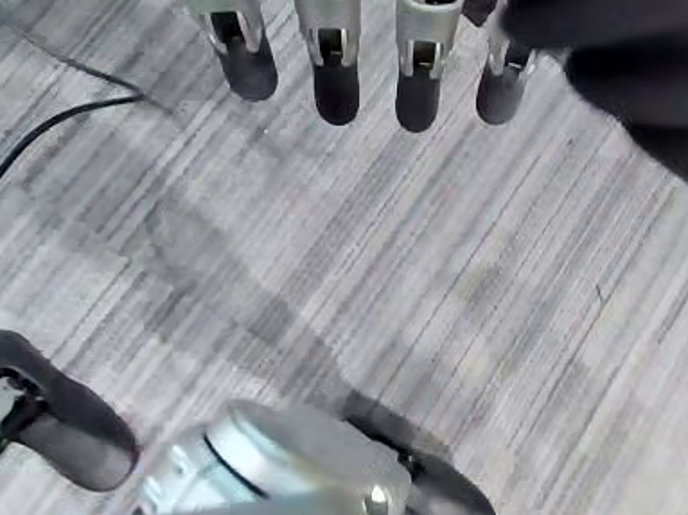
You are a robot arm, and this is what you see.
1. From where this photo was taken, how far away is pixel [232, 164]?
Approximately 23.2 inches
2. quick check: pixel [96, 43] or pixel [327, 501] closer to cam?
Pixel [327, 501]
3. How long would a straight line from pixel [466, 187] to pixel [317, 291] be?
Approximately 8.0 inches
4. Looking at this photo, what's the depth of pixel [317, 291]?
Approximately 23.8 inches
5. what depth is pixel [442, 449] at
Approximately 24.8 inches
